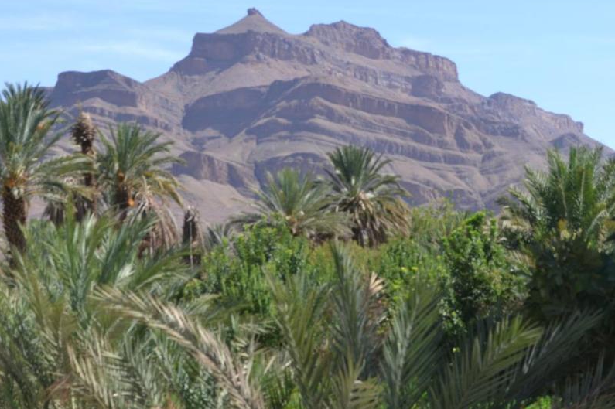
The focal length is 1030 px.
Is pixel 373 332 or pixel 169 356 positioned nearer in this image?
pixel 373 332

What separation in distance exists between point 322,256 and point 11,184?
39.9 feet

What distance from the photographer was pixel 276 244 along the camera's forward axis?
80.8 feet

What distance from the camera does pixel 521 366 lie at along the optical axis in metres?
5.54

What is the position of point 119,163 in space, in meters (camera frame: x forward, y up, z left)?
(38.53, 1.54, 7.06)

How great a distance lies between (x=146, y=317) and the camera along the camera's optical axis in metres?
5.35

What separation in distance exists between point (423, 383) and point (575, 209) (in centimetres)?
2009

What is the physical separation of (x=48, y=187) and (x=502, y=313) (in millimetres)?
28285

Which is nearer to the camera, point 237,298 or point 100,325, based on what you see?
point 100,325

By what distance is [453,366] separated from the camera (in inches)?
195

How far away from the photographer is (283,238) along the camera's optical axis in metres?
25.0

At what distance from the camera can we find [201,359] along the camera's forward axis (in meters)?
5.13

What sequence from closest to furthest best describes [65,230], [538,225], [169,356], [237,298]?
[169,356] → [65,230] → [237,298] → [538,225]

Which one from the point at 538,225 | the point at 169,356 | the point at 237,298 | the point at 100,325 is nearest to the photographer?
the point at 169,356

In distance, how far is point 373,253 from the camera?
96.4ft

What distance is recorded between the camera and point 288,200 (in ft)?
127

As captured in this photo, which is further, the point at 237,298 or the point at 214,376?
the point at 237,298

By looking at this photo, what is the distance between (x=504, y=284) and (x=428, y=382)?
1689 cm

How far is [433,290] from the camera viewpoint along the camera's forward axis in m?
5.23

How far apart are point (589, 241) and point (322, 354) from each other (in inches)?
70.1

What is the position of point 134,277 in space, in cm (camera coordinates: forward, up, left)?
(1171, -84, 198)

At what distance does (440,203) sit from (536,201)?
1278 cm

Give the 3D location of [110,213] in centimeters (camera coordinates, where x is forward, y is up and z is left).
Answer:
(1252, -11, 241)
